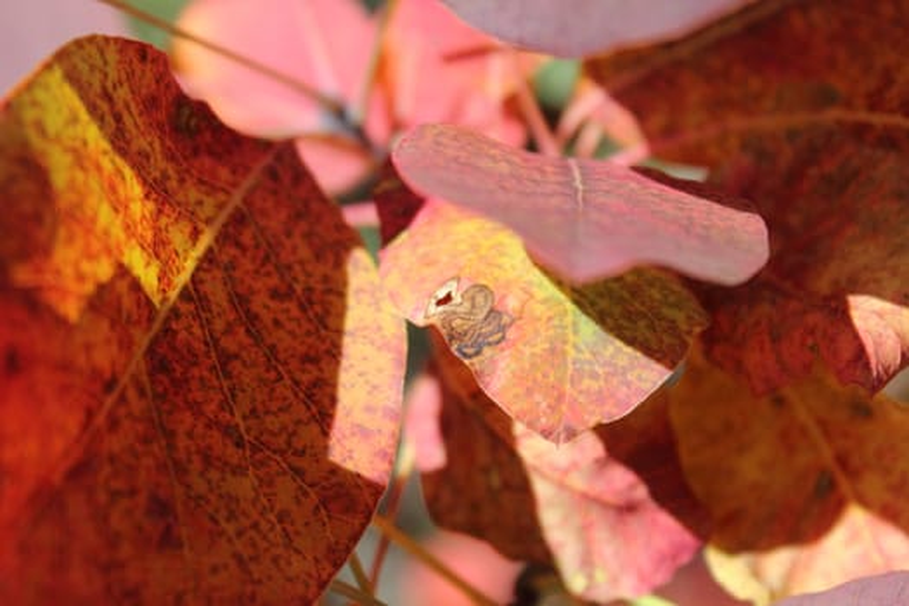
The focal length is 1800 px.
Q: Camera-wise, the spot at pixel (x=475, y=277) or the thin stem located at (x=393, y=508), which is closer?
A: the spot at pixel (x=475, y=277)
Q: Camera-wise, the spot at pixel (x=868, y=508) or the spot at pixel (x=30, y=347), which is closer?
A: the spot at pixel (x=30, y=347)
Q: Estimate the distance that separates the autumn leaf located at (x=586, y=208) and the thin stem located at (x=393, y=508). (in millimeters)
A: around 102 millimetres
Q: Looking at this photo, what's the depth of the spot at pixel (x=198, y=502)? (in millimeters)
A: around 172 millimetres
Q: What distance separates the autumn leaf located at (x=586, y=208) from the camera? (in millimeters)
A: around 157 millimetres
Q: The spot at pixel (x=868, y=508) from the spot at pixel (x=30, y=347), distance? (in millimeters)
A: around 103 millimetres
